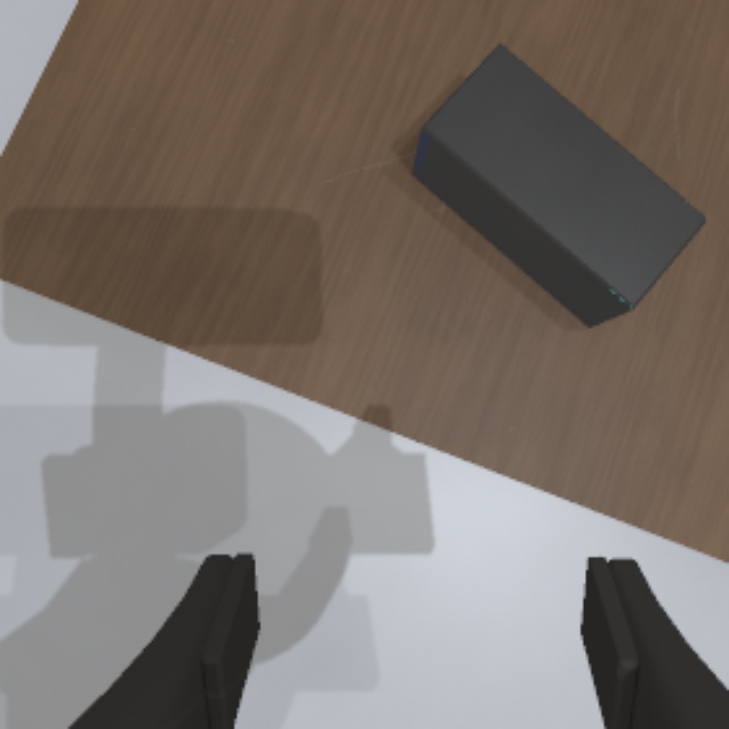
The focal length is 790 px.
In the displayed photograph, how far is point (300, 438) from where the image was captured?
0.237 metres

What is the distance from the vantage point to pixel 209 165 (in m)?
0.241

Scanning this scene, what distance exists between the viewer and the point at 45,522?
0.772 ft

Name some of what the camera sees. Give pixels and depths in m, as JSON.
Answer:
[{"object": "box", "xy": [553, 191], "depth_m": 0.199}]

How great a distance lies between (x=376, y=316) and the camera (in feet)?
0.779

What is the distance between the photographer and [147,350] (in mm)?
239

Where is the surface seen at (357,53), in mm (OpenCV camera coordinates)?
(-2, -99, 244)

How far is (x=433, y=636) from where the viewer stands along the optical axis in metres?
0.233

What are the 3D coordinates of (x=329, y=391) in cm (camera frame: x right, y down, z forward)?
(-1.0, 0.8, 23.6)

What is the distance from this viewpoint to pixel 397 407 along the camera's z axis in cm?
23.6

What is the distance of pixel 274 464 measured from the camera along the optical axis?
23.6cm
